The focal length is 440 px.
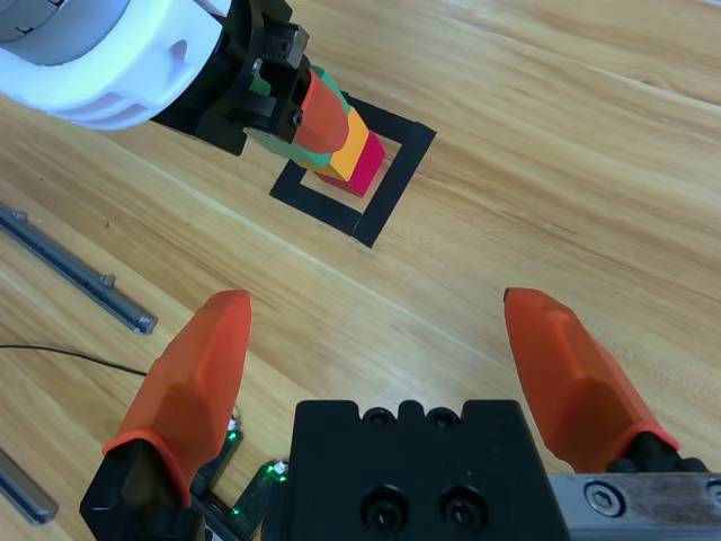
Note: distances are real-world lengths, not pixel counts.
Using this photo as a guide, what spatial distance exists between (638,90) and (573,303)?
0.508 feet

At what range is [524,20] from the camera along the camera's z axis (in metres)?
0.330

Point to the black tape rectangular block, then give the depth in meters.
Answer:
[389, 186], 0.343 meters

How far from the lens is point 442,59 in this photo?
34.4cm

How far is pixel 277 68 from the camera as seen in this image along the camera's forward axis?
7.36 inches

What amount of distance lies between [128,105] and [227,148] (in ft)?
0.197

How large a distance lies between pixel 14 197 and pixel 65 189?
0.069 metres

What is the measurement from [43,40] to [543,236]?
287 mm

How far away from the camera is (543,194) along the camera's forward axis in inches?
12.23

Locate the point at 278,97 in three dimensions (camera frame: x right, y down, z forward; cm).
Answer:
(-3.3, -7.3, 17.7)

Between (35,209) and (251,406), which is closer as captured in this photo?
(251,406)

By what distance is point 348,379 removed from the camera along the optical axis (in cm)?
33.1

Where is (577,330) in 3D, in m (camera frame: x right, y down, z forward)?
(0.055, 0.013, 0.112)

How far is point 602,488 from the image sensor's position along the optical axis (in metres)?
0.073

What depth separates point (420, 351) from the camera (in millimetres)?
320

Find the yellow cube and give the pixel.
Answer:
[352,140]

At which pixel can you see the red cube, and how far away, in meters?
(366, 171), 0.328 meters

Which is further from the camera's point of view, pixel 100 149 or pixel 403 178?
pixel 100 149

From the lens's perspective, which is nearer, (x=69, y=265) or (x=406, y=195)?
(x=406, y=195)

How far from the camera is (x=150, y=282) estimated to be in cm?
39.1
